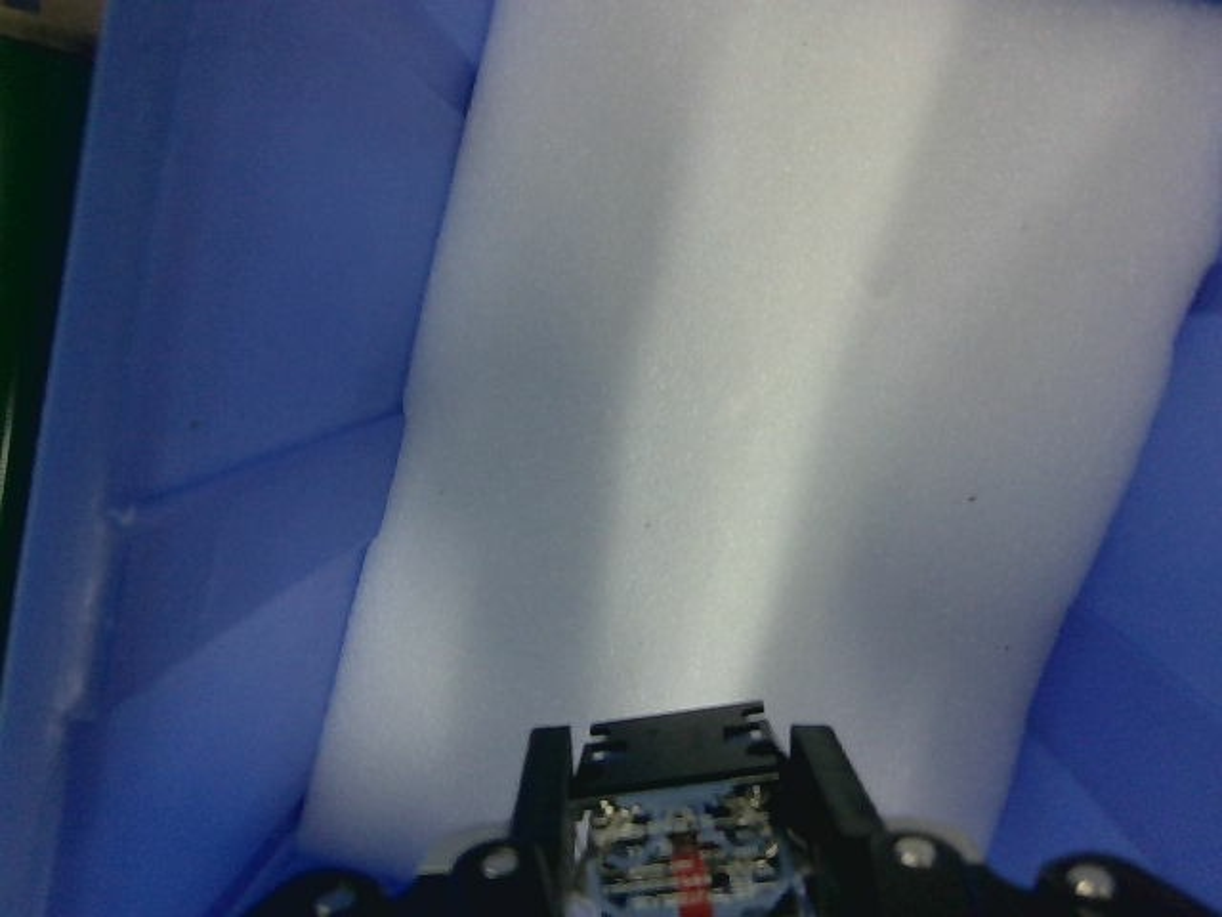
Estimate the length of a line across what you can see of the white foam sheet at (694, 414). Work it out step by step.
Physical span ≈ 17.5 cm
Edges: (416, 349), (1108, 513)
Apparent span = √((1108 - 416)² + (513 - 349)²) = 711 px
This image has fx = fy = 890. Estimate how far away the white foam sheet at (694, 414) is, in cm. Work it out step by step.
Distance = focal length × physical span / apparent span = 890 × 17.5 / 711 = 21.9 cm
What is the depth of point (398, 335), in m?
0.21
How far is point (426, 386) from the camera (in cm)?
22.4
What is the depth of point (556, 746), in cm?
14.8
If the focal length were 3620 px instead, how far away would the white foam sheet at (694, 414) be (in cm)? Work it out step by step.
Distance = focal length × physical span / apparent span = 3620 × 17.5 / 711 = 89.1 cm
